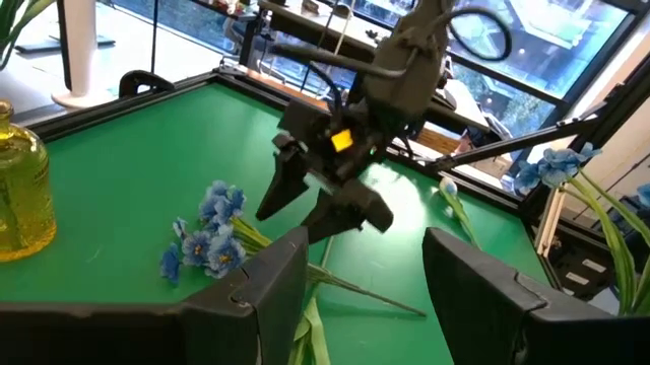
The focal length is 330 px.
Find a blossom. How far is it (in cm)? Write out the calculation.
Pixel: (170, 263)
Edges: (169, 247), (169, 279)
Size in pixels = 279 − 247 = 32 px
Real size ≈ 2.9 cm
Depth = focal length × real size / size in pixels = 330 × 2.9 / 32 = 29.9 cm
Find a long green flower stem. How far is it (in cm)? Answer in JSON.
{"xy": [254, 241], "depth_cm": 33.5}
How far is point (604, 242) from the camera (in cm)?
67.4
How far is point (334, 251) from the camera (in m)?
0.412
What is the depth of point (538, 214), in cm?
65.7
